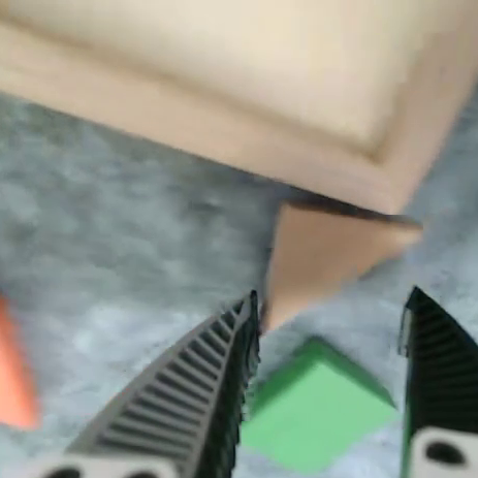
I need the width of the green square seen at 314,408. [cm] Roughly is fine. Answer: 4 centimetres.
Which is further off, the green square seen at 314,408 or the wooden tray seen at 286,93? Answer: The green square.
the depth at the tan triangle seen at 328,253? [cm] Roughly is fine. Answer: 12 centimetres.
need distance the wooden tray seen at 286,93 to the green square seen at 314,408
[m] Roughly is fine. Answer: 0.09 metres.
